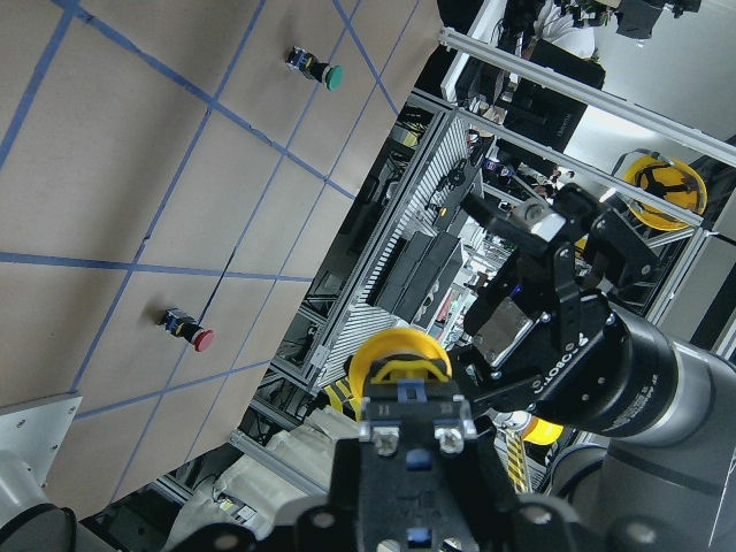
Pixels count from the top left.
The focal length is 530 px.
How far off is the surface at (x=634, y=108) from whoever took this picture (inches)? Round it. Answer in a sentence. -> The camera's distance to the surface at (x=634, y=108) comes out to 47 inches.
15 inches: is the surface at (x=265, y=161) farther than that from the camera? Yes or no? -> Yes
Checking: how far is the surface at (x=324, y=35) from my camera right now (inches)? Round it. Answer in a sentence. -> The depth at the surface at (x=324, y=35) is 34 inches.
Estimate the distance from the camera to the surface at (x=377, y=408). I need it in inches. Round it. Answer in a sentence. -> The camera's distance to the surface at (x=377, y=408) comes out to 6 inches.
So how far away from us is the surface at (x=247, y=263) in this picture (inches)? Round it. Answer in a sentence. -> The depth of the surface at (x=247, y=263) is 40 inches.
